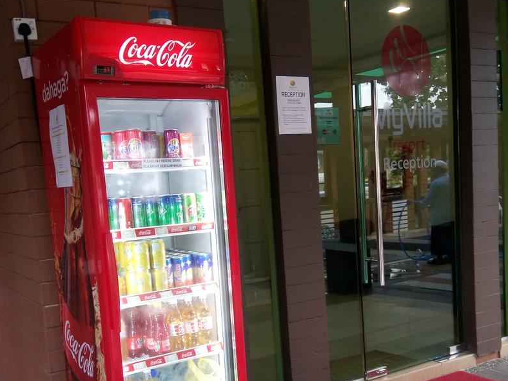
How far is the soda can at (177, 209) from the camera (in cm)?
273.0
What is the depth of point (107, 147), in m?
2.60
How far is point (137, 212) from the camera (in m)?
2.65
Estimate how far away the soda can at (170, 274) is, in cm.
278.3
